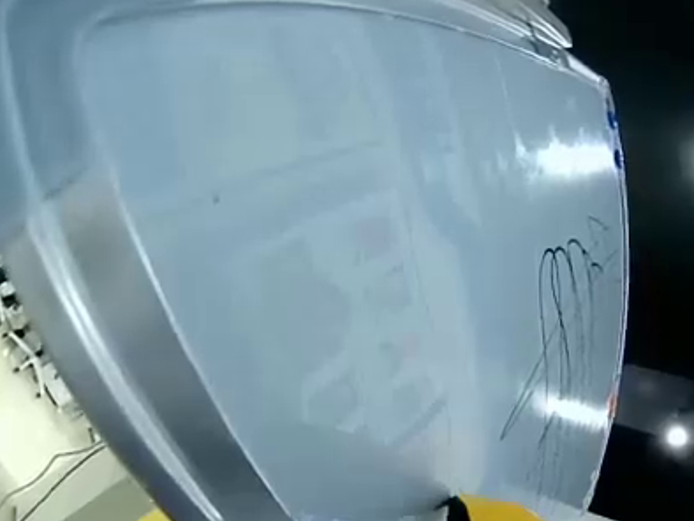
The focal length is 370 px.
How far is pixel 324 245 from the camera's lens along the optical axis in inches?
2.91

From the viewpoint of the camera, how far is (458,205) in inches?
3.95

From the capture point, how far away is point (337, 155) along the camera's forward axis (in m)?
0.077

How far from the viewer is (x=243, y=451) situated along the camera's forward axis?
0.198 feet

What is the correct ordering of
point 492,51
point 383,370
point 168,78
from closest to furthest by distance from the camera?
point 168,78 < point 383,370 < point 492,51

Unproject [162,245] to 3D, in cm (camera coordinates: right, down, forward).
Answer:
(-2.9, -0.3, 5.5)

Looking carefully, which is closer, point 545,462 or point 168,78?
point 168,78

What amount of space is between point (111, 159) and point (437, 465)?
0.106 metres

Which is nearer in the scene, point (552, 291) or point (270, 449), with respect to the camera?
point (270, 449)

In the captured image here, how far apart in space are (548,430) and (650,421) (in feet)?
7.504

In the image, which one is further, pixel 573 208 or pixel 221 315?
pixel 573 208

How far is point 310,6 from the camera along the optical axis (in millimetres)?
74

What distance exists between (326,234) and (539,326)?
9.8 cm

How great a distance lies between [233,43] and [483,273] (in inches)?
3.50

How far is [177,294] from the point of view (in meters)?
0.056

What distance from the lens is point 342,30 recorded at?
3.11 inches

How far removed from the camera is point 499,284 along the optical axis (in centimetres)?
11.1

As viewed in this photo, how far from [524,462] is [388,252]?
0.371ft

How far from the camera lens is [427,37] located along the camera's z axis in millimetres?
98

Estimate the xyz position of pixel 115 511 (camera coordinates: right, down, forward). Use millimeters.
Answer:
(-595, 599, 645)

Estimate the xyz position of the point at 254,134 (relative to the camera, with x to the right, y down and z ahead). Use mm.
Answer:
(-17, -24, 65)

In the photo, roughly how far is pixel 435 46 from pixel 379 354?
9.2 cm

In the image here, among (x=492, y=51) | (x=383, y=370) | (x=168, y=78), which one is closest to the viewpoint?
(x=168, y=78)
